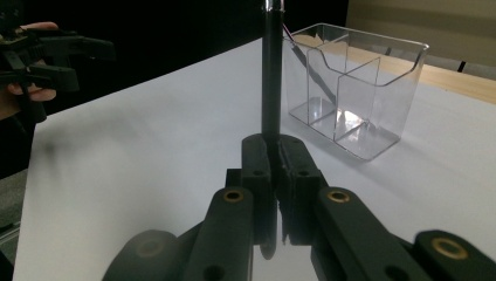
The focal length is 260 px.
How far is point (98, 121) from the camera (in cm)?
40.5
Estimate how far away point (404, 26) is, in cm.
129.5
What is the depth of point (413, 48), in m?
0.219
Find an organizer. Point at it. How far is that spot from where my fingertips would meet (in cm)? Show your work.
Where the fingertips would meet: at (267, 155), depth ~ 11.2 cm
Organizer: at (332, 96), depth ~ 25.0 cm
Forward = object depth - fingertip depth = 25.0 - 11.2 = 13.8 cm
Right of the fingertips ~ 7.5 cm
Down from the fingertips ~ -4.9 cm
Straight-line distance = sqrt(forward**2 + right**2 + down**2) = sqrt(13.8**2 + 7.5**2 + (-4.9)**2) = 16.5 cm
